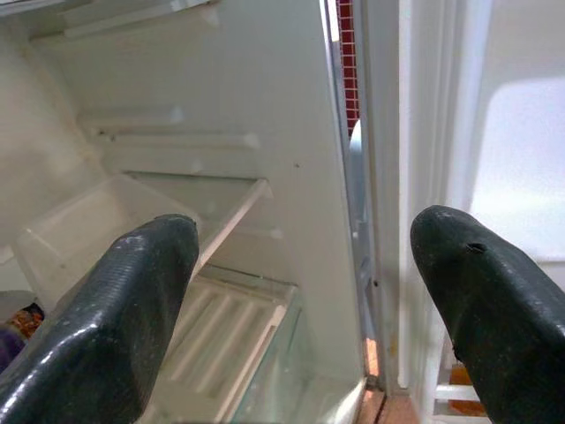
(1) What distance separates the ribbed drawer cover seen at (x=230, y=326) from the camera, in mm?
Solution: 469
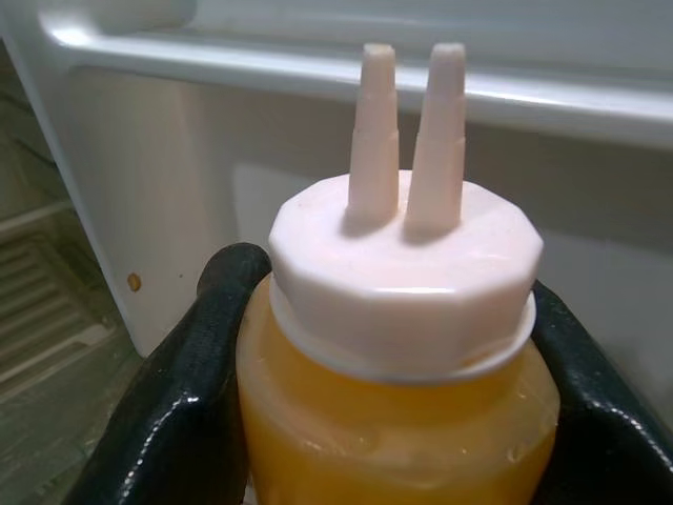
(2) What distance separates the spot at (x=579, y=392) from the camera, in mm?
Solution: 58
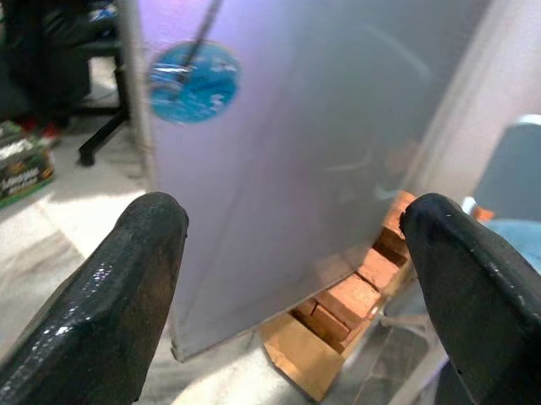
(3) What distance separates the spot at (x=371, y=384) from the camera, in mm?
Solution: 795
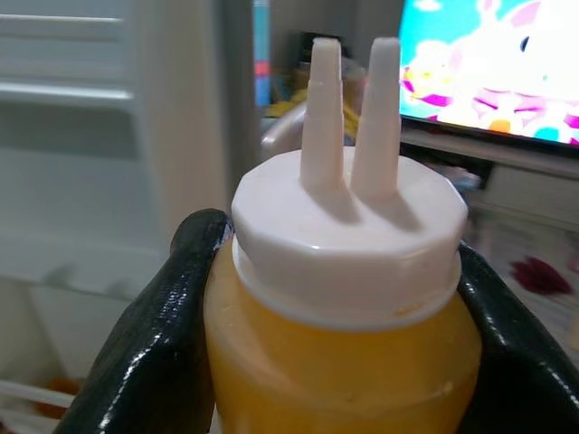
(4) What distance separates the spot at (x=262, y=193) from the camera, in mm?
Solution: 63
